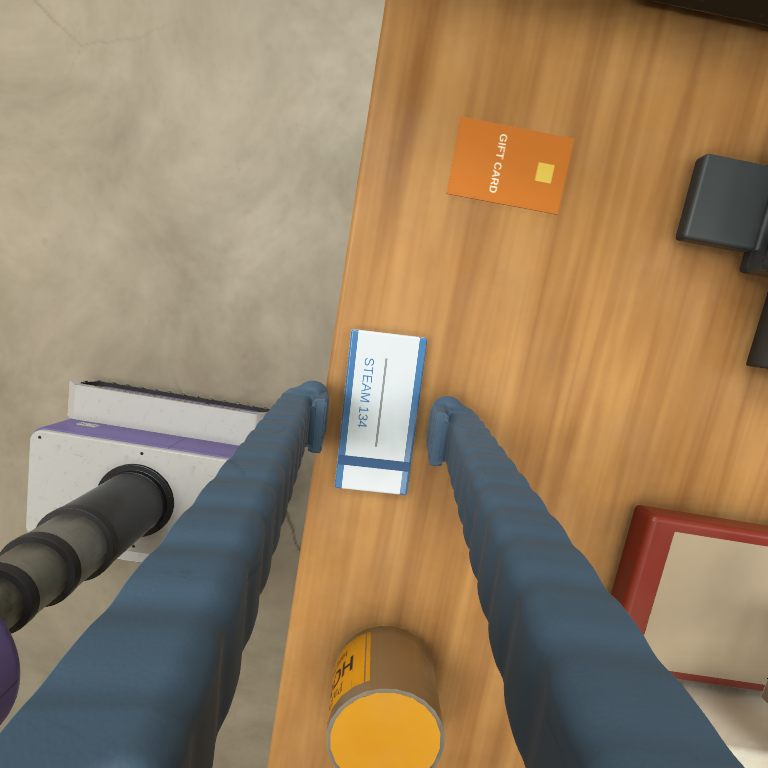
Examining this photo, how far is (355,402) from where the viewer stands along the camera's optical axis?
0.316 meters

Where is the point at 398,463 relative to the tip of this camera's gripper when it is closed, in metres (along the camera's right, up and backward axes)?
(0.016, -0.036, -0.022)

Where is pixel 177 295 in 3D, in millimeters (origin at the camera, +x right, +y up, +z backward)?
(-616, 264, -1192)

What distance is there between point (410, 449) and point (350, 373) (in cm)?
7.8

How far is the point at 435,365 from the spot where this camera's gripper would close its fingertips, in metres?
0.064

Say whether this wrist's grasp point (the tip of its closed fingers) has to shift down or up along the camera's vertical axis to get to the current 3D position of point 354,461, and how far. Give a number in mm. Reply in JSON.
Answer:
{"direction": "down", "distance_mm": 34}

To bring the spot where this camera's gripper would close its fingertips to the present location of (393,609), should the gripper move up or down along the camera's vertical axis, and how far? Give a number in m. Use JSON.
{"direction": "down", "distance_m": 0.168}

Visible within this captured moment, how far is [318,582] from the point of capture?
34.3cm

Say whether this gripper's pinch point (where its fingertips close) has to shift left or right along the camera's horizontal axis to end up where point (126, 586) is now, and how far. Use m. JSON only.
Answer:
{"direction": "left", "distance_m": 0.044}

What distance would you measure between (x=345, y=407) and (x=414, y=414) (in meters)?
0.055

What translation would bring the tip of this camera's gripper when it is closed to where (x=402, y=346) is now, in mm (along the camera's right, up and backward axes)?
(19, 57, -8)

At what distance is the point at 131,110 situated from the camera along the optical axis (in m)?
1.117

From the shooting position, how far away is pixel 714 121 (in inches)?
11.58

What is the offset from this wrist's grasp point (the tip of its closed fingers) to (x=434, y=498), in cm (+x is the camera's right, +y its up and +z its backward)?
(4.7, -6.7, -3.2)

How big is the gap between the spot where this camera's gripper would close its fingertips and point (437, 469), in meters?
0.070

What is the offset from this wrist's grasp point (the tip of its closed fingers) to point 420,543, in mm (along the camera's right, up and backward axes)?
(35, -107, -38)

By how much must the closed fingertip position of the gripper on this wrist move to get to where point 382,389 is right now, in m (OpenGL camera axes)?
(0.003, 0.024, -0.013)

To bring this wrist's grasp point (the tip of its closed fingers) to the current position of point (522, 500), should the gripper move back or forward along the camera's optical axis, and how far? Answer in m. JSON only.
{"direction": "back", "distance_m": 0.162}

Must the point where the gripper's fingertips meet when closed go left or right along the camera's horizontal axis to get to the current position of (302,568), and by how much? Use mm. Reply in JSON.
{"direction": "left", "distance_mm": 65}

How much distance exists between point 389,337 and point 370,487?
12.3 cm
